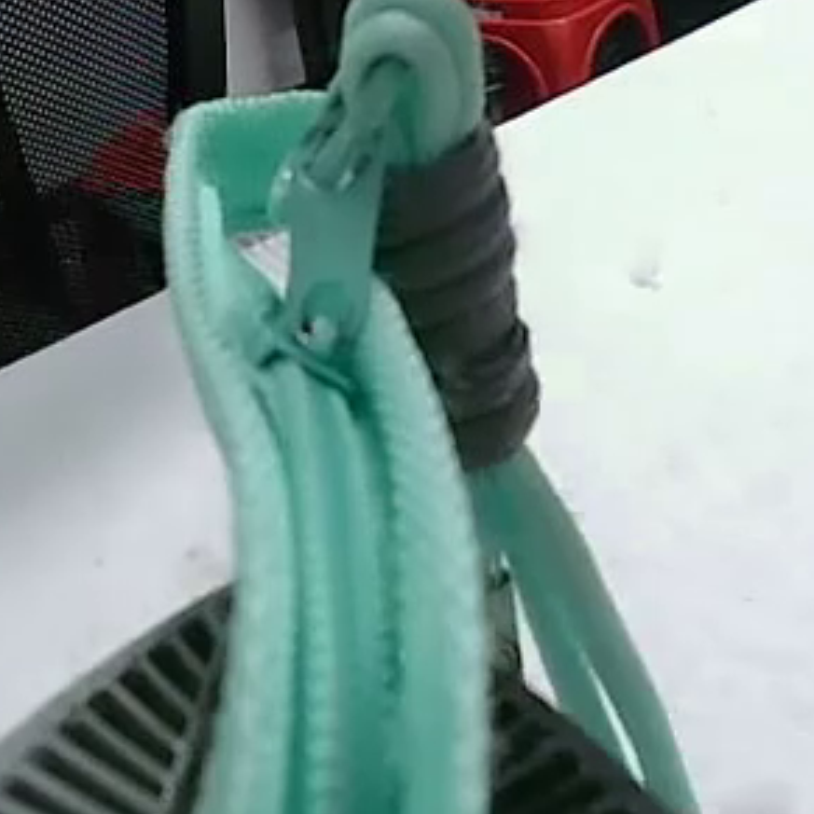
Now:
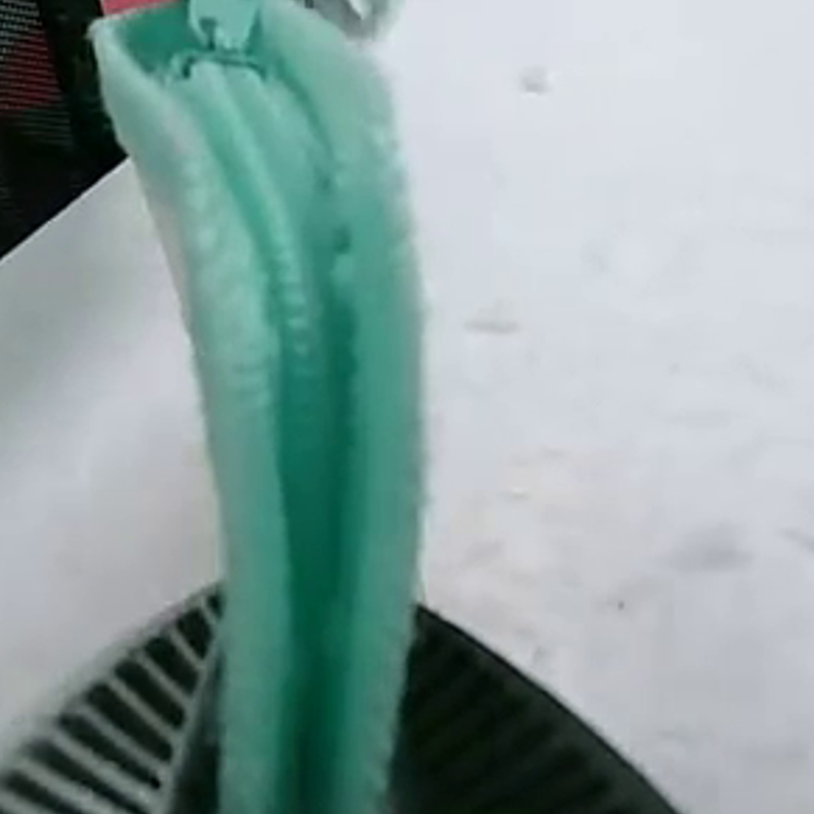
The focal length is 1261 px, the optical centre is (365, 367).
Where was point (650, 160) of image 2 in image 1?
[746, 378]
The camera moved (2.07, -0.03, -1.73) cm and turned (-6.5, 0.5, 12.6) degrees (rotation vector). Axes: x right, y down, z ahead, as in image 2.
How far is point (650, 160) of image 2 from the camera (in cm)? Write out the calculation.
In image 1: (746, 378)
Lens distortion: small
Without the rotation = (746, 378) rotated by (6.5, -0.5, -12.6) degrees = (715, 153)
Shift in x = 715 − 650 = 65 px
Pixels from centre = 715 − 365 = 350 px
Depth = (focal length × move right − pixels from centre × move ahead) ÷ shift = (1261 × 2.07 − 350 × (-1.73)) ÷ 65 = (2610.27 − (-605.5)) ÷ 65 = 3215.77 ÷ 65 = 49.5 cm
